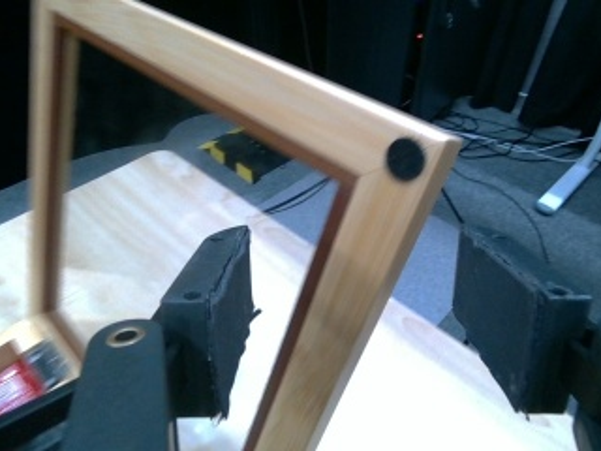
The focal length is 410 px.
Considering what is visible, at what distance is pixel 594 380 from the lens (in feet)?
0.204

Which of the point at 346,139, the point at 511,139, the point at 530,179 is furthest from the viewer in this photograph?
the point at 511,139

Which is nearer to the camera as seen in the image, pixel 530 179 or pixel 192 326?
pixel 192 326

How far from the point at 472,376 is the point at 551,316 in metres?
0.311

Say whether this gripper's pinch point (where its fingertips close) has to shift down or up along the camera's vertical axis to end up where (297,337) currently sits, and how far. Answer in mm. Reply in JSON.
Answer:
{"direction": "down", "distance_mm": 29}

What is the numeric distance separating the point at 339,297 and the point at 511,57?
200.3 cm

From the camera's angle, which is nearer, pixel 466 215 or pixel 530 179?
pixel 466 215

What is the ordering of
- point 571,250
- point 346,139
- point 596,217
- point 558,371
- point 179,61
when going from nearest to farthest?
point 558,371, point 346,139, point 179,61, point 571,250, point 596,217

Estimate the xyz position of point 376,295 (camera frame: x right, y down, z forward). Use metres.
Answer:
(0.021, 0.020, 0.113)

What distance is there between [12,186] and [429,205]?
1667 millimetres

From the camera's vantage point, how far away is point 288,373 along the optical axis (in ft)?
0.446

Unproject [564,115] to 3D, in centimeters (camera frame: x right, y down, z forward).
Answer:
(115.8, -48.2, 172.7)

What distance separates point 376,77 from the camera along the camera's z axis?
1.449m

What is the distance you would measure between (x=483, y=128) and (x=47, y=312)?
1851mm

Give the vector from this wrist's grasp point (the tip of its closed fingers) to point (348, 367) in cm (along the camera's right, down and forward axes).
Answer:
(0.0, 3.4, 0.5)

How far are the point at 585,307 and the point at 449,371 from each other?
1.011 feet

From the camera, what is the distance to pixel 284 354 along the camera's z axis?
136mm

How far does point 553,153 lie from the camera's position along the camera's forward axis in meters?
1.639

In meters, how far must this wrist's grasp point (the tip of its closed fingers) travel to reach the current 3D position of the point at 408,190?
0.022

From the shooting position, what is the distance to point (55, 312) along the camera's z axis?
0.930ft

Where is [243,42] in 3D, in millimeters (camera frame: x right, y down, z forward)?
(-188, -607, 1358)

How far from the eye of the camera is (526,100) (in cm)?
176.8

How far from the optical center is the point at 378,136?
105mm

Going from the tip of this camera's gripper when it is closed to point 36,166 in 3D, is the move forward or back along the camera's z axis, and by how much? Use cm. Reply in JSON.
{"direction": "forward", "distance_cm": 13.5}

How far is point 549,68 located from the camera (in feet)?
5.304
